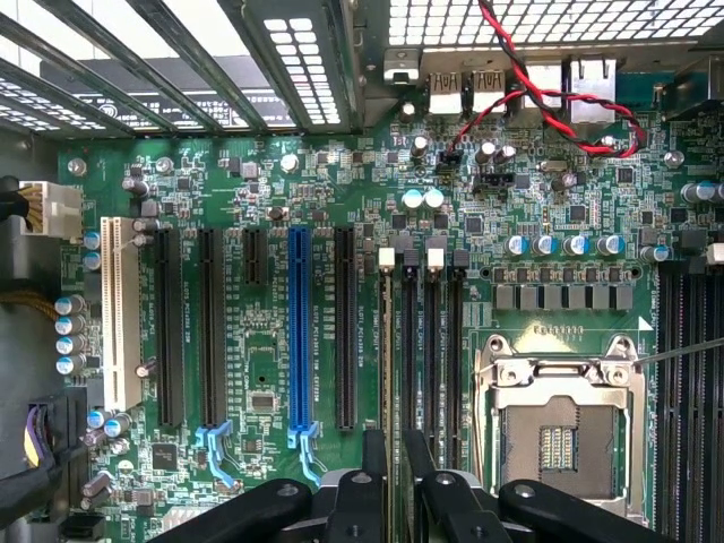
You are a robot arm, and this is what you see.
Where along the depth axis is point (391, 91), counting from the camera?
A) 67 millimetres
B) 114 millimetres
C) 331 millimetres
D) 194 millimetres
D) 194 millimetres
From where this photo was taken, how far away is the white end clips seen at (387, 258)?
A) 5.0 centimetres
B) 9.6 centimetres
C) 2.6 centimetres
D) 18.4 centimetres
D) 18.4 centimetres
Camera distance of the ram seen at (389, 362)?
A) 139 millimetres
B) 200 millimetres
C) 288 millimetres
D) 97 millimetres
B) 200 millimetres
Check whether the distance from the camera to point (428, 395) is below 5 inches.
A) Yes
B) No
B) No
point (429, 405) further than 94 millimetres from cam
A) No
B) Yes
B) Yes
